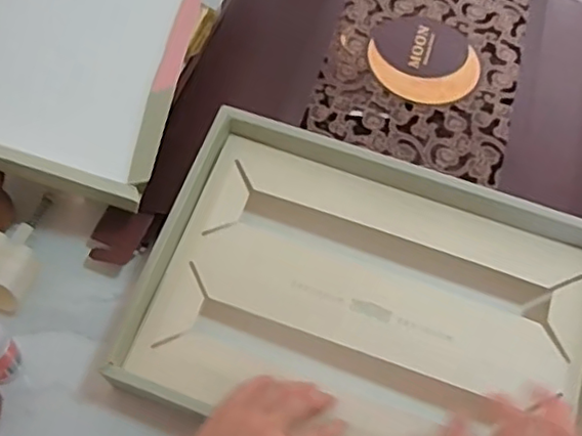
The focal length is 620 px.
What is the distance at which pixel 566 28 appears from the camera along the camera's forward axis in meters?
0.83

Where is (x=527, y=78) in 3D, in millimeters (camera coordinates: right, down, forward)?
(265, -156, 767)

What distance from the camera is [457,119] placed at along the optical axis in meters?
0.72

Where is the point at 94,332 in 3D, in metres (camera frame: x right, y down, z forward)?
(-0.193, 0.112, 0.576)

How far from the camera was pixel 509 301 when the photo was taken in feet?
2.00

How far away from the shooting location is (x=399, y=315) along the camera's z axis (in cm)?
55.4

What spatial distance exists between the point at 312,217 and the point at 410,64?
0.24 m

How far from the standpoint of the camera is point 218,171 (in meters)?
0.61

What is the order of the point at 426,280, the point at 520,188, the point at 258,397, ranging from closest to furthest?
the point at 258,397
the point at 426,280
the point at 520,188

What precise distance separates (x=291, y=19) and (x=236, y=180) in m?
0.26

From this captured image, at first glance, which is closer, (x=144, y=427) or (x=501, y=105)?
(x=144, y=427)

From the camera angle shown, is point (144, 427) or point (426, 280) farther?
point (426, 280)

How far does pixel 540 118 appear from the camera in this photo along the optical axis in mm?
743

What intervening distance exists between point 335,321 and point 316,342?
25 millimetres

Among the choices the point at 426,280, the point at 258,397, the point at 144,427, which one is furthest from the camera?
the point at 426,280

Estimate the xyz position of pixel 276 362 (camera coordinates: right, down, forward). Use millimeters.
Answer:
(-15, 130, 539)

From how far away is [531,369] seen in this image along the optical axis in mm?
541

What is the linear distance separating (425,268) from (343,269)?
0.09m

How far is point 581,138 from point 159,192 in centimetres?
47.8

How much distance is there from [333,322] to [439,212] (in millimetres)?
177

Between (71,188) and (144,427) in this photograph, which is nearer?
(144,427)

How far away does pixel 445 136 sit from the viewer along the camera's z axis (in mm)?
708

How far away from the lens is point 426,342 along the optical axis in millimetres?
544
